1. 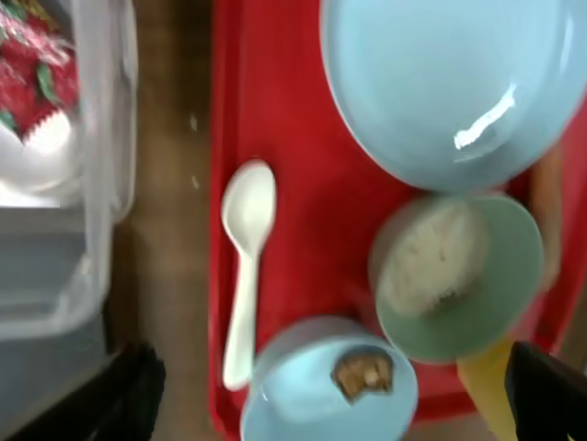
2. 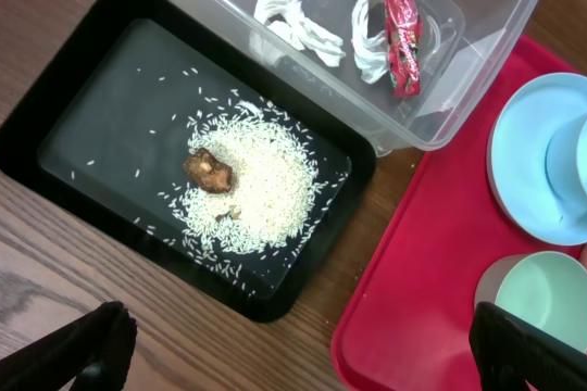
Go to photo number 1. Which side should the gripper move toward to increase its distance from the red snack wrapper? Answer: right
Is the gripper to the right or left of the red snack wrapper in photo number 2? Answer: left
